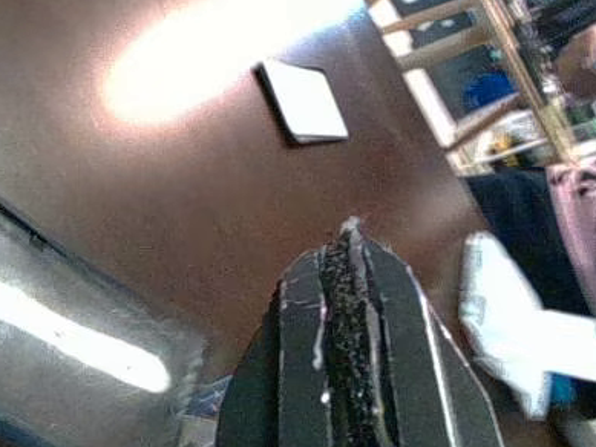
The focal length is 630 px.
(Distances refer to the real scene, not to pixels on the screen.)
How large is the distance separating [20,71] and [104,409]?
4.96 inches

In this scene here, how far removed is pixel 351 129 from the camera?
1.578 feet

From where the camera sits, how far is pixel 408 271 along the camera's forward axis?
9.0 centimetres

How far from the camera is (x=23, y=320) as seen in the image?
0.19 meters

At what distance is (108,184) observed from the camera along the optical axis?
0.24 metres

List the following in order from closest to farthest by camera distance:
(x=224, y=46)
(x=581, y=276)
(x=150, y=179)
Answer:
(x=150, y=179)
(x=224, y=46)
(x=581, y=276)

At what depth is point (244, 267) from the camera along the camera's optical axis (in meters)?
0.30

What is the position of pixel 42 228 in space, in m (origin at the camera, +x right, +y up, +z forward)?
(-0.086, -0.002, 0.206)

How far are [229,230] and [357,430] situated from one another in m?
0.23

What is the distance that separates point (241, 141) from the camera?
0.34 metres

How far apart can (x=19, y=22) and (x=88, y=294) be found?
111mm

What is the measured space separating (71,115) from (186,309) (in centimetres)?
8.9

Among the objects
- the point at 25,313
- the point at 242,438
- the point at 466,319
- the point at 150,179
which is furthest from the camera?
the point at 466,319

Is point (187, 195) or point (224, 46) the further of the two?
point (224, 46)

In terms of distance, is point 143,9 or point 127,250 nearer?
point 127,250

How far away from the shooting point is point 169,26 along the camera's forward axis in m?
0.32

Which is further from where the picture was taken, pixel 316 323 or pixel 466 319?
pixel 466 319

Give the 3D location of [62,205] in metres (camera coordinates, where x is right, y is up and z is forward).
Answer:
(-0.084, 0.006, 0.218)

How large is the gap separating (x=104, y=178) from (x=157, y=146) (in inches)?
1.64

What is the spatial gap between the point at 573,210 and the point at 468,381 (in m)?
0.85

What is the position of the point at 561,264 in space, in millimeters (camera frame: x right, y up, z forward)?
(342, -52, 832)

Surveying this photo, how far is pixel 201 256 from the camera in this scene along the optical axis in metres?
0.27

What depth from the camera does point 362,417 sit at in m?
0.07
